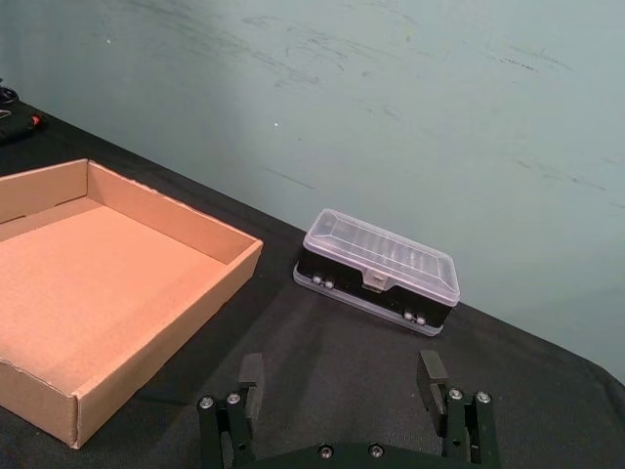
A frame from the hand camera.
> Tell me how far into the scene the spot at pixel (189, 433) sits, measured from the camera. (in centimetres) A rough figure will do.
about 22 centimetres
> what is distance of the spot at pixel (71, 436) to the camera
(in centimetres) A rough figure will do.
about 19 centimetres
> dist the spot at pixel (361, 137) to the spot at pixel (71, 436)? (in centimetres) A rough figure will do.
about 60 centimetres
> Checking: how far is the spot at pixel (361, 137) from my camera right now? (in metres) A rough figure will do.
about 0.68 metres
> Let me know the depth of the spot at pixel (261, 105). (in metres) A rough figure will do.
about 0.72 metres
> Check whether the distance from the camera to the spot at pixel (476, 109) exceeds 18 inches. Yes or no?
yes
